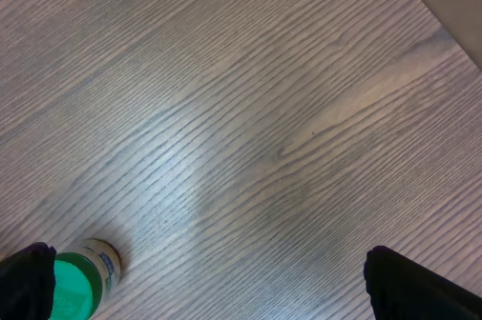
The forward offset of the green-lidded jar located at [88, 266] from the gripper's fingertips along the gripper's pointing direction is 5 inches.
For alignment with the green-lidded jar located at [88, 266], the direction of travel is left.
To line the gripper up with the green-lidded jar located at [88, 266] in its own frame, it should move 5 inches left and 5 inches down.
